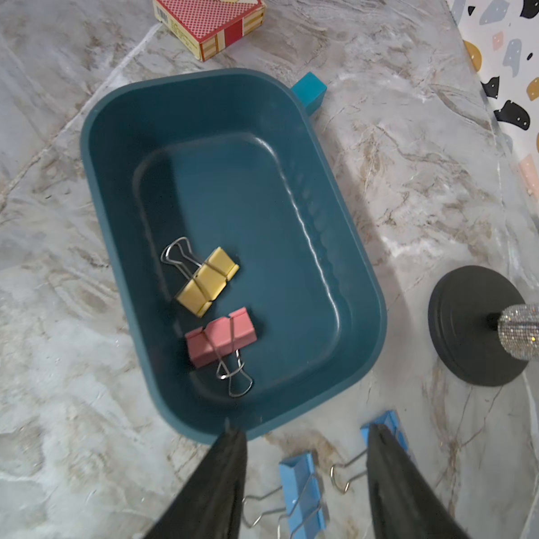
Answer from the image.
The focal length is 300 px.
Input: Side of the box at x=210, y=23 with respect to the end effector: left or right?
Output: Left, I think.
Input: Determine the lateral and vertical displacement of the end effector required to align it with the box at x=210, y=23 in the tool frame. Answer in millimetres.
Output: It's 101 mm left and 157 mm up in the gripper's frame.
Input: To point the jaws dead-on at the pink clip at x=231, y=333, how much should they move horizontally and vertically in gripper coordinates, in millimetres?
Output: Shift 61 mm left and 62 mm down.
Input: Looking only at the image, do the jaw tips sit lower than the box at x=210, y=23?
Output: Yes.
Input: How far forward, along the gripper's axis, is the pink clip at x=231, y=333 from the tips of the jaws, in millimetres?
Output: Roughly 128 mm.
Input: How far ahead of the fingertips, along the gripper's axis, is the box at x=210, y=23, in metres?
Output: Something like 0.31 m.
